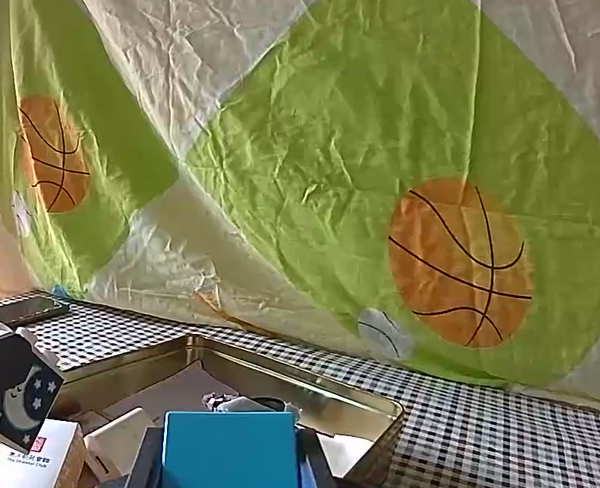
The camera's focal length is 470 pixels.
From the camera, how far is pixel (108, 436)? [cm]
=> 23.4
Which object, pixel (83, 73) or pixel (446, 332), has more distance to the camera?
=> pixel (83, 73)
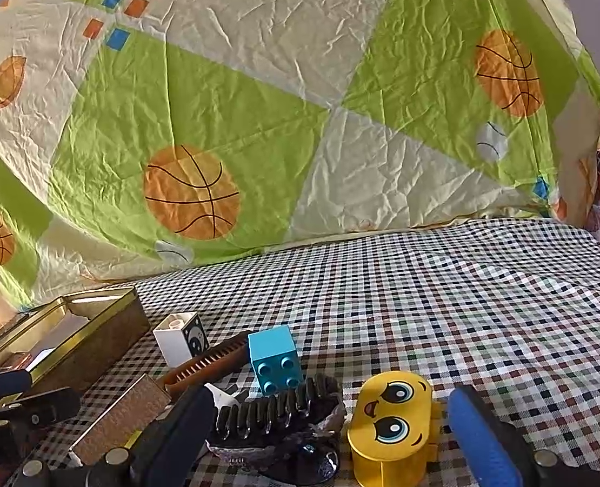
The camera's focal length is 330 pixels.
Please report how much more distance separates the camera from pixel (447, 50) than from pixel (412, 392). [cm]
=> 28.1
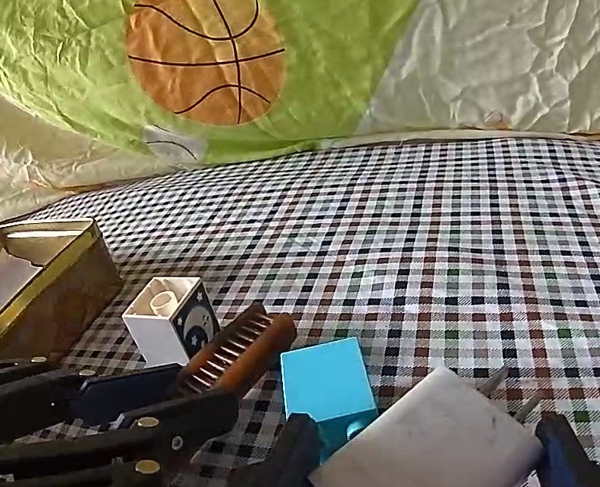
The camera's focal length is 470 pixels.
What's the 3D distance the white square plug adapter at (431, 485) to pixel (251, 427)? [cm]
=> 11.3
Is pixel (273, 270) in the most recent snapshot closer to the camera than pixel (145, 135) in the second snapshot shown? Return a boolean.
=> True
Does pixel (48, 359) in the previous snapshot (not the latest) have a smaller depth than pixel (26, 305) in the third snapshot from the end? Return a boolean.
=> True
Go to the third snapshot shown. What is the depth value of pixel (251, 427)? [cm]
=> 18.9
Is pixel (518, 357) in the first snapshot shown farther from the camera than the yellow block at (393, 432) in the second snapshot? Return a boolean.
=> True
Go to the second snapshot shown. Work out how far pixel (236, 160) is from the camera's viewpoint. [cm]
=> 48.3
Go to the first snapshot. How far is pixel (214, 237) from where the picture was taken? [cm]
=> 53.4
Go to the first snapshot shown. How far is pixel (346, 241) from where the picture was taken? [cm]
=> 47.2
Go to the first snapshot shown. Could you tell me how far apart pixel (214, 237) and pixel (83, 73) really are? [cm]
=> 28.6
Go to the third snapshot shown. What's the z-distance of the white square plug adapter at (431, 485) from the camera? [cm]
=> 9.0
